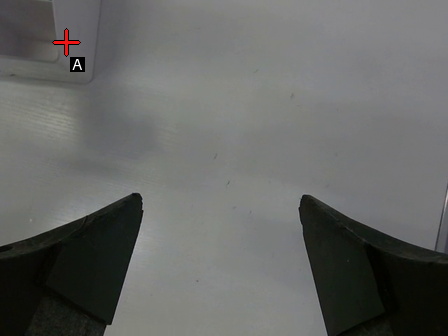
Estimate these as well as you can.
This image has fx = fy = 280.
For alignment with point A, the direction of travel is left.
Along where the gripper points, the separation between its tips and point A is 7.2 in.
